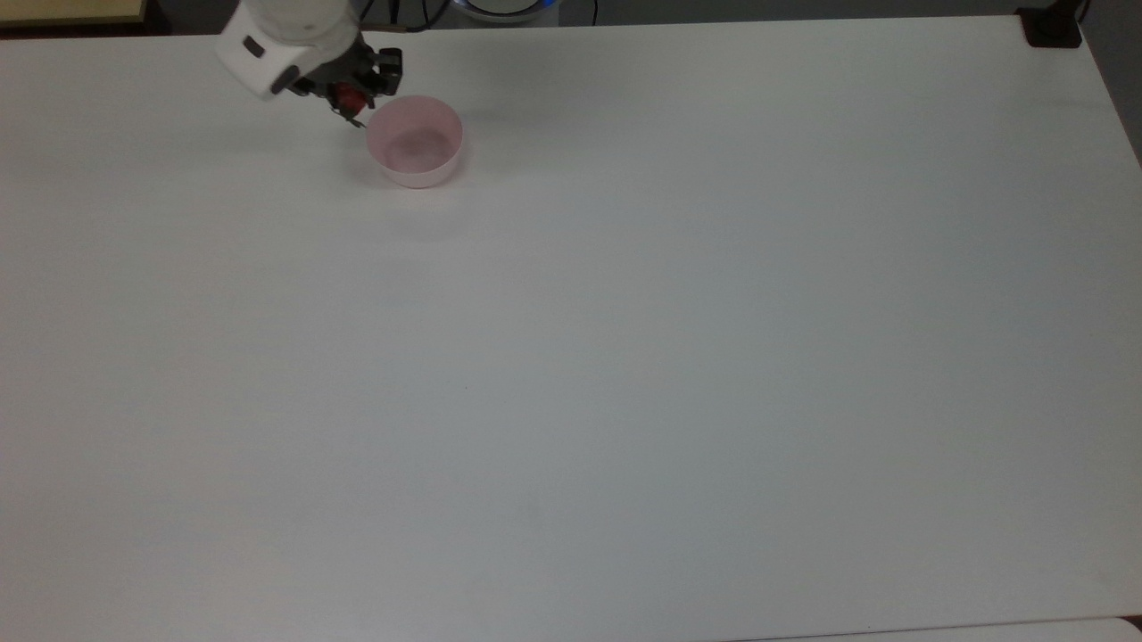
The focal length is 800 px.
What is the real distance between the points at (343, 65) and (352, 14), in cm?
6.4
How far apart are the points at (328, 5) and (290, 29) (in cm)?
3.8
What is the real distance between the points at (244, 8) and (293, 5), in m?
0.090
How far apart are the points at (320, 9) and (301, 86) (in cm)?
20.4
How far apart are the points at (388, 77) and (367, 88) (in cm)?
3.3
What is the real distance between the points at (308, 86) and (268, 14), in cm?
20.9
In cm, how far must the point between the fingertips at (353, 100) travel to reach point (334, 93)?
2.3
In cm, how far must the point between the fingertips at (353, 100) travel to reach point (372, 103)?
3.0
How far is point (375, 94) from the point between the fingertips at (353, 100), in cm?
5.5
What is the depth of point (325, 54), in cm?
70.7
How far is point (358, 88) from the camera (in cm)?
83.4
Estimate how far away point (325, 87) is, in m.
0.828
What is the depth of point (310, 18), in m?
0.651
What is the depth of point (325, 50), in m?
0.698
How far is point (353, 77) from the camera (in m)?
0.805
